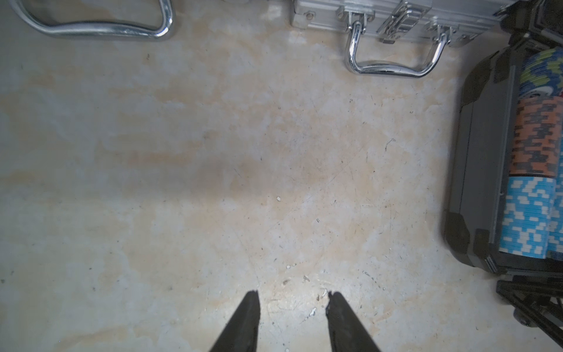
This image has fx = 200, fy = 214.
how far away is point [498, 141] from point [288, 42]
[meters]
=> 0.213
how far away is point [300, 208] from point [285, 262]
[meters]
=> 0.051
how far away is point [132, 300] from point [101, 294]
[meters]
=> 0.023
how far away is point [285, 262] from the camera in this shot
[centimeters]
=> 19.0
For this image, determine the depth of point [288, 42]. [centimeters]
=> 18.8
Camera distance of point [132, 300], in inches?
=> 6.5
